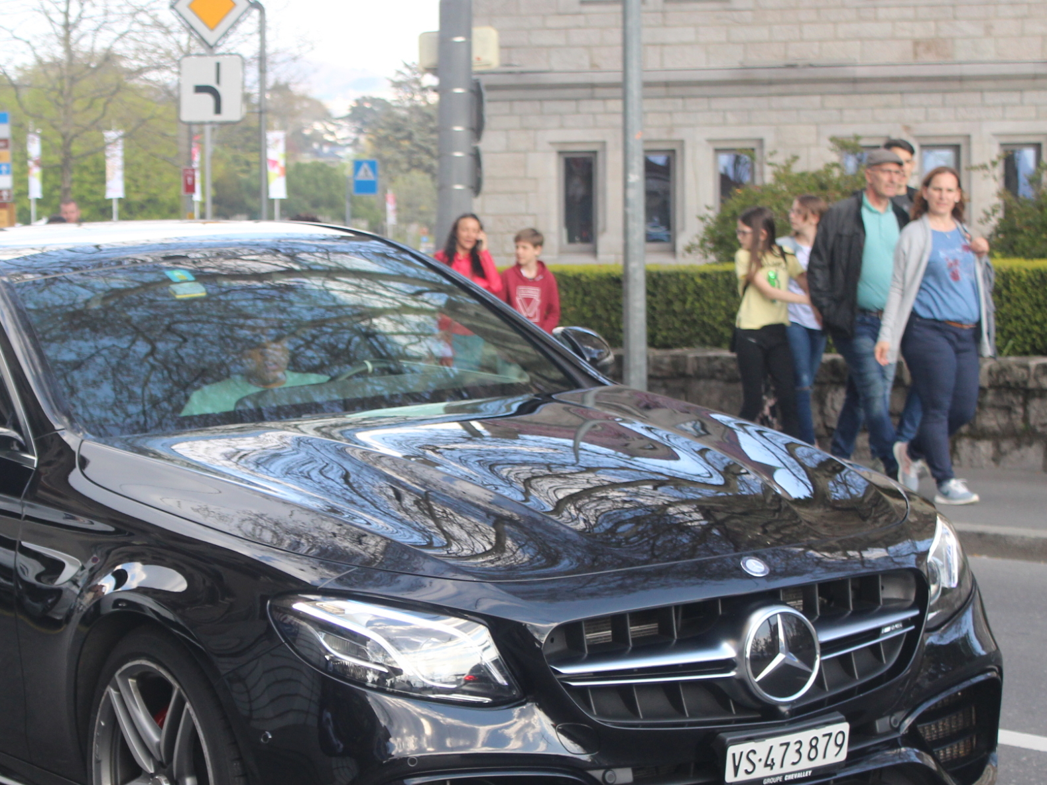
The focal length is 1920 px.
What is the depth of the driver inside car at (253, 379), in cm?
490.6
